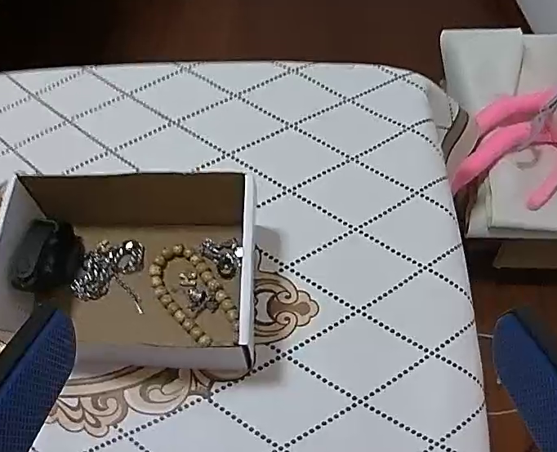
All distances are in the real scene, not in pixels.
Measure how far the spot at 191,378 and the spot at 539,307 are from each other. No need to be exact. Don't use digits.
sixty-eight centimetres
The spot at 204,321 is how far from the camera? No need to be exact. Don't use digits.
thirty-five centimetres
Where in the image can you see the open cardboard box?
240,345
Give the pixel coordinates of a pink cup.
not in frame
